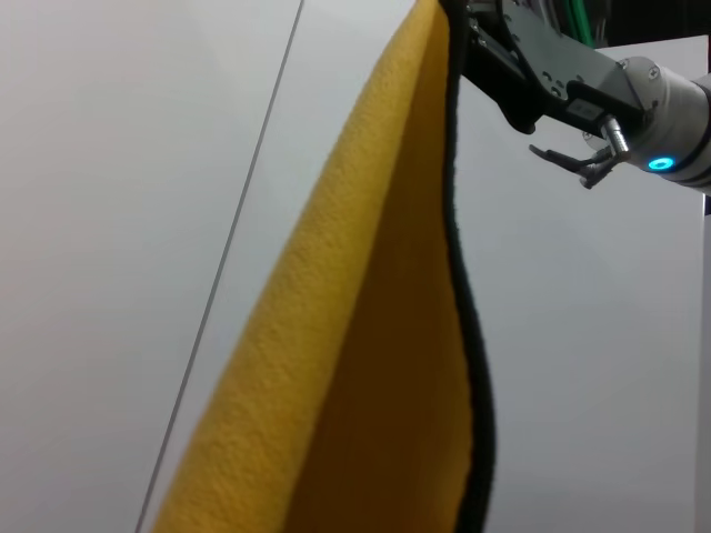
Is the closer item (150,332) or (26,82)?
(26,82)

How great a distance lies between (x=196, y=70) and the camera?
616 millimetres

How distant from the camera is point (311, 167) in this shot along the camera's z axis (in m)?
0.784

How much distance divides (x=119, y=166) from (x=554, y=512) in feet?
1.992

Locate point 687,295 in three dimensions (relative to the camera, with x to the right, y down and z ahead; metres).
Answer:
(0.414, 0.031, 0.835)

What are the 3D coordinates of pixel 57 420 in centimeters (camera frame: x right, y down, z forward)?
(-21.0, 10.8, 49.2)

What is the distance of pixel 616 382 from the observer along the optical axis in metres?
0.823

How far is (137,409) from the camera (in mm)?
556

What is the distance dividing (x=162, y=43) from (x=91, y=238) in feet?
0.606

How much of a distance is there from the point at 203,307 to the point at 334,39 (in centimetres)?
39.1

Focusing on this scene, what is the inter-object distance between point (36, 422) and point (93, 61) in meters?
0.270

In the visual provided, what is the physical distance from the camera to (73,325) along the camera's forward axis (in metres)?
0.505

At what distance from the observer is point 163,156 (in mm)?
583

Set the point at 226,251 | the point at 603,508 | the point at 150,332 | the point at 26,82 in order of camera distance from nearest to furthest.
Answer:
the point at 26,82, the point at 150,332, the point at 226,251, the point at 603,508

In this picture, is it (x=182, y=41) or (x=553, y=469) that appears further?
(x=553, y=469)

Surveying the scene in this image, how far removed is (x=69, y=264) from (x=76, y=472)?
15.4 cm

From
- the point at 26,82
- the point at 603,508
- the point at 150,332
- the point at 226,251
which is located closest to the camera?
the point at 26,82

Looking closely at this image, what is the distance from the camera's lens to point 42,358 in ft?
1.582

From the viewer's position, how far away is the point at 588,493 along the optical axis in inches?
30.78

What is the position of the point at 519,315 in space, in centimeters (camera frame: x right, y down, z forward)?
(22.9, 6.1, 90.8)

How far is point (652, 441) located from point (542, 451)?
0.403ft

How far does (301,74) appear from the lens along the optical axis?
764mm

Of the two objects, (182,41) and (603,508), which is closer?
(182,41)
